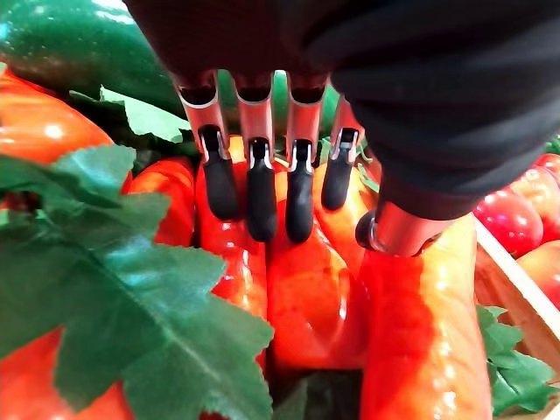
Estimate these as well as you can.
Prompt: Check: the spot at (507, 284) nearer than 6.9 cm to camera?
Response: Nope

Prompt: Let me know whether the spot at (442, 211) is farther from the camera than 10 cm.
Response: Nope

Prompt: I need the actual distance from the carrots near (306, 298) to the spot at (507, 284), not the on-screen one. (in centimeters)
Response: 10.4 cm

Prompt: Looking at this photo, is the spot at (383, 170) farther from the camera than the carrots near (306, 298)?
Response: Nope

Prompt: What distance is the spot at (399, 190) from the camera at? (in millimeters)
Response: 70 mm

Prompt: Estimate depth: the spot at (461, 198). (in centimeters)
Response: 6.4 cm

